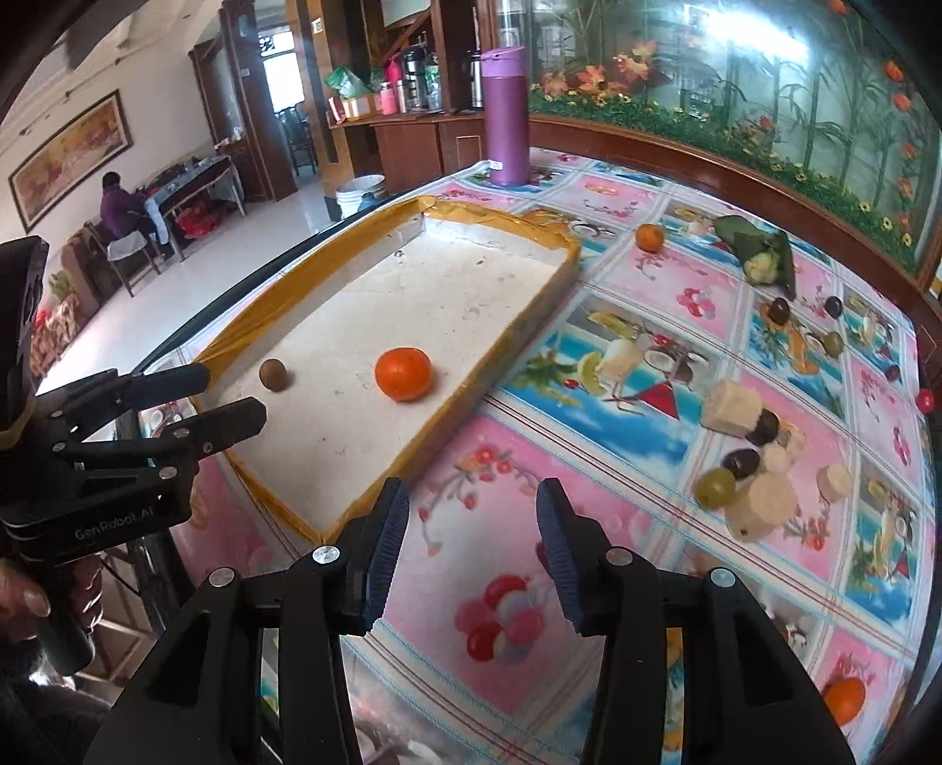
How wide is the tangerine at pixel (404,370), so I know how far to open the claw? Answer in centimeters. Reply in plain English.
The tangerine at pixel (404,370) is roughly 3.5 cm across.
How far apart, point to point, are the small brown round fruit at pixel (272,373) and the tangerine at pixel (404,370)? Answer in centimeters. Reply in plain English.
The straight-line distance between the small brown round fruit at pixel (272,373) and the tangerine at pixel (404,370) is 10.5 cm.
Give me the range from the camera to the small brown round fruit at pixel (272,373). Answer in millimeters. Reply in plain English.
From where the picture was taken, the small brown round fruit at pixel (272,373) is about 232 mm away.
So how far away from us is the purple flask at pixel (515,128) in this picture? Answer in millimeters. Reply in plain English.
The depth of the purple flask at pixel (515,128) is 399 mm.
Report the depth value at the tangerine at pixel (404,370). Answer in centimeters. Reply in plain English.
The distance between the lens and the tangerine at pixel (404,370) is 21.0 cm.
